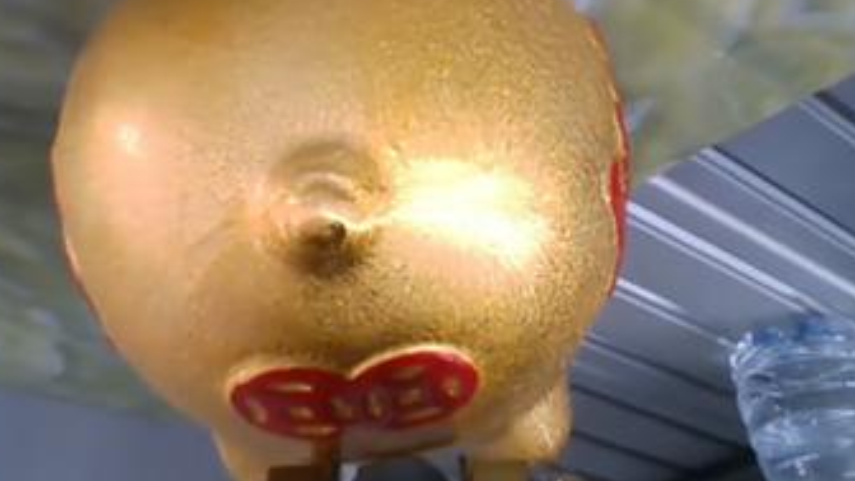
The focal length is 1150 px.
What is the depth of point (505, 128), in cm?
21.8
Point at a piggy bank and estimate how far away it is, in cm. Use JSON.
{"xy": [342, 159], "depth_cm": 20.8}
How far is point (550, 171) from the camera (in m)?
0.224
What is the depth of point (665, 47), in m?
0.339
